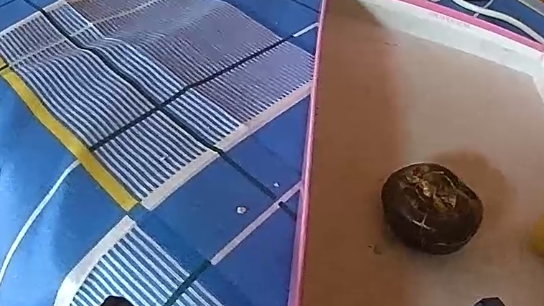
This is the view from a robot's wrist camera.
(1) The dark wrinkled fruit at pixel column 434, row 211 would end up on which side, right or left, if the picture were turned through 180°?
Solution: left
(2) If the blue cloth at pixel column 95, row 62 were dragged vertically to the bottom of the photo, would the bottom-left quarter contain it?
Solution: yes
(3) Where would you grab the blue cloth at pixel column 95, row 62, its right or left side, to pull it in toward the middle of the image?
Solution: right
